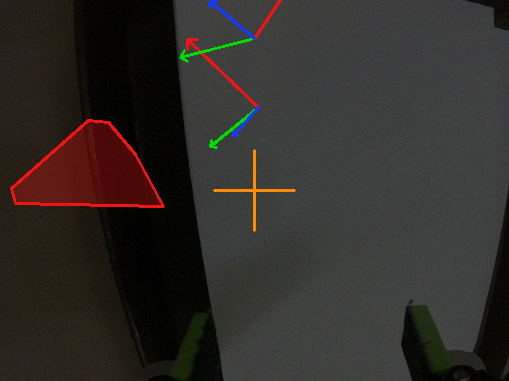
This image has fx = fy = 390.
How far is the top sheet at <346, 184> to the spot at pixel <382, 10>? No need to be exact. Roughly 10 cm.
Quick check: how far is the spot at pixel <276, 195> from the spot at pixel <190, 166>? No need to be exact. Somewhere around 5 cm.
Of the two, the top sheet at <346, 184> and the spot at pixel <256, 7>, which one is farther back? My answer is the top sheet at <346, 184>.
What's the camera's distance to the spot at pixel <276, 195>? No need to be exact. Roughly 19 cm.
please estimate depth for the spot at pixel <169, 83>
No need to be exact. 17 cm, roughly.
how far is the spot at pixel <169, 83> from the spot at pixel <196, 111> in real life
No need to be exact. ~2 cm
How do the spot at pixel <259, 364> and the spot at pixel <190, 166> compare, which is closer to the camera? The spot at pixel <190, 166> is closest.
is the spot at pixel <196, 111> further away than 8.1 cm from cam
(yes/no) yes
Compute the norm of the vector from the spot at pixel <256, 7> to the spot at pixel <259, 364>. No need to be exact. roughly 19 cm
